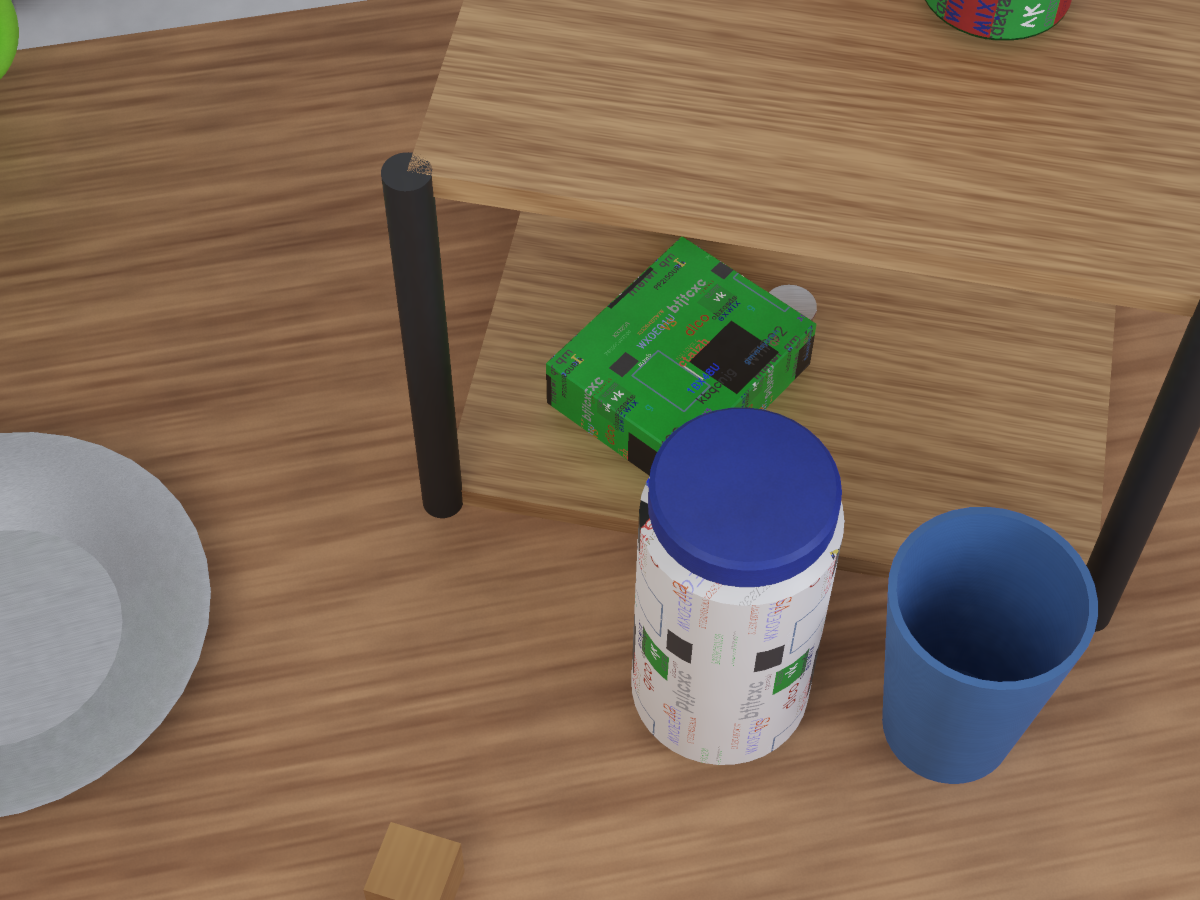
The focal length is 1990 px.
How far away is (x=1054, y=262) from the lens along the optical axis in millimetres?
631

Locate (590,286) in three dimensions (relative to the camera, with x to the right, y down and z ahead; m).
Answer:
(-0.004, -0.071, 0.868)

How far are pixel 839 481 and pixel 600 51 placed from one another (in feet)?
0.554

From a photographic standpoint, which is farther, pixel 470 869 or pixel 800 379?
pixel 800 379

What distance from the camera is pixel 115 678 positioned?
767mm

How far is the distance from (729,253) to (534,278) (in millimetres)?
87

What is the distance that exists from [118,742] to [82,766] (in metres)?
0.015

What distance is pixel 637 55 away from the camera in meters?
0.679

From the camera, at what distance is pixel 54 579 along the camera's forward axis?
31.24 inches

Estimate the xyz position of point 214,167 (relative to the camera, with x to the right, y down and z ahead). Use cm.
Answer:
(-17.8, -13.1, 91.9)

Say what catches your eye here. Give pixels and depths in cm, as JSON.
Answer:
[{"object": "jar", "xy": [733, 582], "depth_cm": 63.9}, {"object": "cup", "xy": [982, 627], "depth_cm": 75.0}]

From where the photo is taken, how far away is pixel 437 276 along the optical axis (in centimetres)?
68.9

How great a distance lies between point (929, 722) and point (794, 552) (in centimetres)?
11.1

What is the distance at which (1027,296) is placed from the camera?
867 mm

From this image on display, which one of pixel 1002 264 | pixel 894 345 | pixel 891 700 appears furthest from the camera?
pixel 894 345

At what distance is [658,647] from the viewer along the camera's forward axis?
2.287 ft

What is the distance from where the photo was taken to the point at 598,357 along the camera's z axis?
81.0 centimetres

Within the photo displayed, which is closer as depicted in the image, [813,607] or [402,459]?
[813,607]
